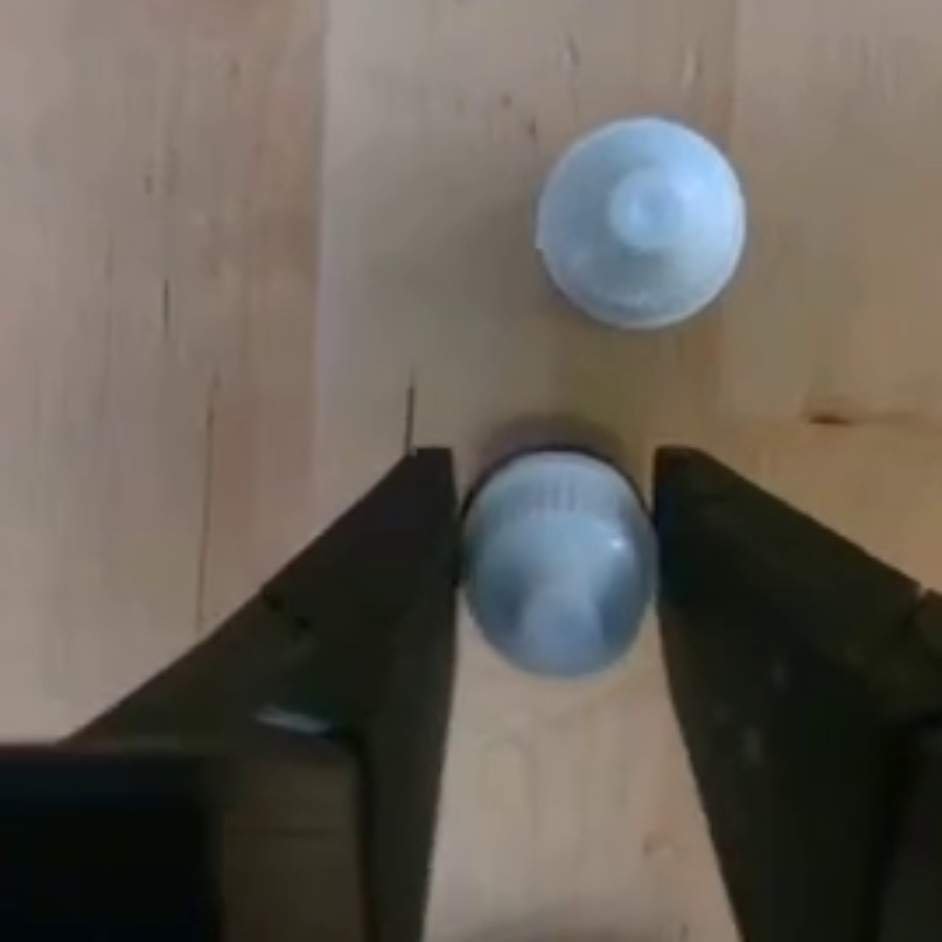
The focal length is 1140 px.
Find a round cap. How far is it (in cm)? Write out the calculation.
Position in the image: (639, 215)
Opposite edges: (537, 224), (744, 224)
Size in the image = 744 - 537 = 207 px
Real size ≈ 1.7 cm
Depth = focal length · real size / size in the image = 1140 · 1.7 / 207 = 9.4 cm
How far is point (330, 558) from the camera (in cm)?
8.1
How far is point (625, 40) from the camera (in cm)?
12.8
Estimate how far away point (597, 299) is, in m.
0.096
